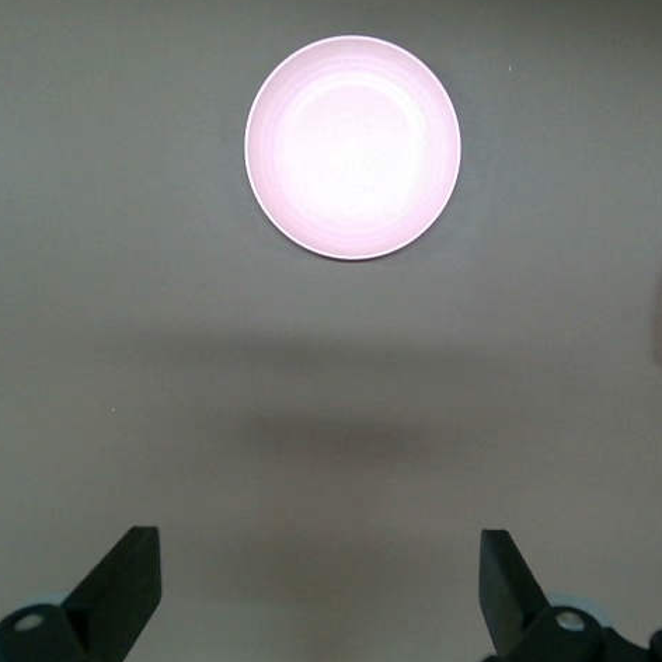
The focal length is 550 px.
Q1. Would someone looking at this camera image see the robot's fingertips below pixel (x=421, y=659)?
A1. no

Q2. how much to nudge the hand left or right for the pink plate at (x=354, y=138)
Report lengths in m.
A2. 0.008 right

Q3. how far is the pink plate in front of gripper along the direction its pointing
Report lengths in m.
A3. 0.370

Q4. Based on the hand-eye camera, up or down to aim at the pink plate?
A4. up

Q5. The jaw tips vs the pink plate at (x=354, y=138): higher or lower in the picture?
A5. lower

